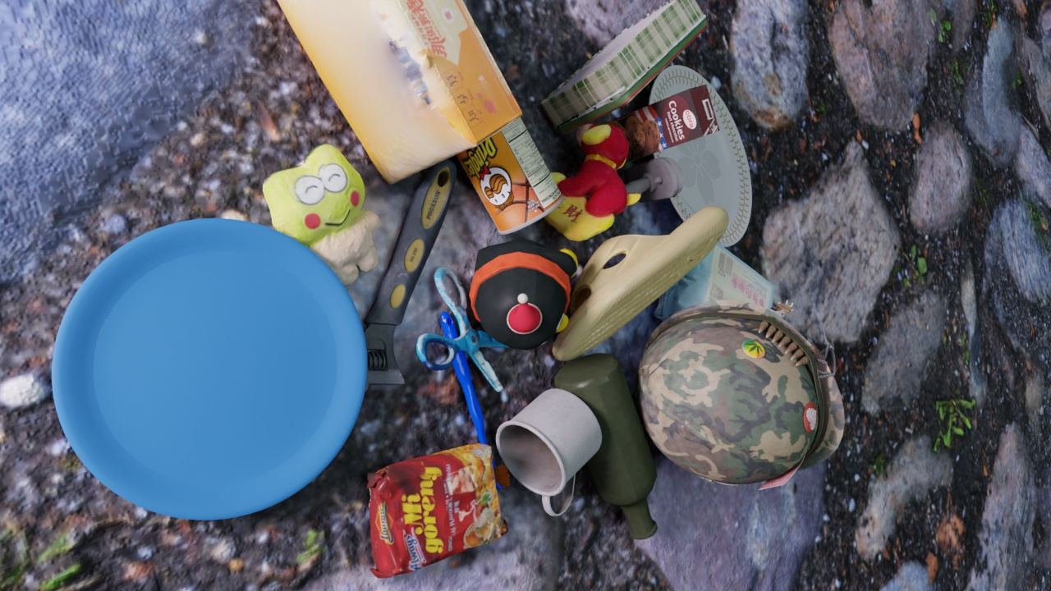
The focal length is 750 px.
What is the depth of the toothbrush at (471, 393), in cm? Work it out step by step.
Opposite edges: (442, 311), (504, 487)
Real span across the view ~ 17.9 cm
Span in the image = sqrt((504 - 442)**2 + (487 - 311)**2) = 187 px
Depth = focal length * real span / span in the image = 750 * 17.9 / 187 = 71.8 cm
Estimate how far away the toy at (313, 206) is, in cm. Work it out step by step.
Opposite edges: (278, 171), (355, 280)
Real span across the view ~ 11.3 cm
Span in the image = sqrt((355 - 278)**2 + (280 - 171)**2) = 133 px
Depth = focal length * real span / span in the image = 750 * 11.3 / 133 = 63.7 cm
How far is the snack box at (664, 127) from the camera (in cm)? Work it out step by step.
Opposite edges: (611, 124), (708, 90)
Real span across the view ~ 11.5 cm
Span in the image = sqrt((708 - 611)**2 + (124 - 90)**2) = 103 px
Depth = focal length * real span / span in the image = 750 * 11.5 / 103 = 83.7 cm
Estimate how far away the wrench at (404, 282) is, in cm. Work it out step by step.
Opposite edges: (431, 168), (374, 384)
Real span across the view ~ 20.2 cm
Span in the image = sqrt((431 - 374)**2 + (384 - 168)**2) = 223 px
Depth = focal length * real span / span in the image = 750 * 20.2 / 223 = 67.9 cm
